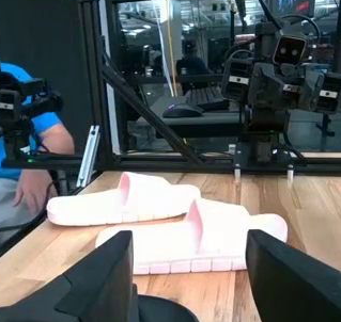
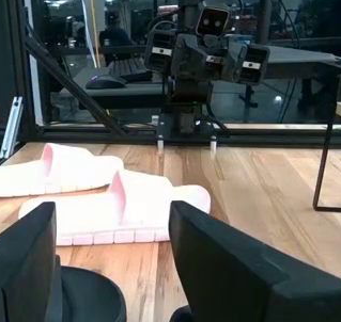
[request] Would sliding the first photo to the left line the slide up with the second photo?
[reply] yes
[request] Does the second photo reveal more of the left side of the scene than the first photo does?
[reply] no
